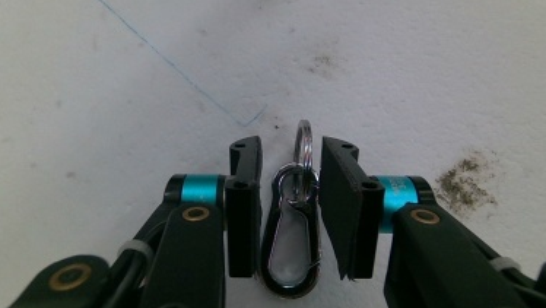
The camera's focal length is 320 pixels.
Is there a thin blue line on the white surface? Yes, there is
The point at x=424, y=189 — depth? Give it in metres. Format: JSON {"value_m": 0.083}
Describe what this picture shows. A black gripper with teal bands has its two jaws on either side of a small carabiner clip with a metal ring, on a white, slightly dirty surface.
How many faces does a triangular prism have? Five faces
From the camera, how far is the silver carabiner clip @ x=294, y=193? Give it in metres. Format: JSON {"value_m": 0.103}
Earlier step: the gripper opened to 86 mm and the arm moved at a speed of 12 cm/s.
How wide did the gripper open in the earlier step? 86 mm
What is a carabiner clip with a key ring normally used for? Holding and attaching keys
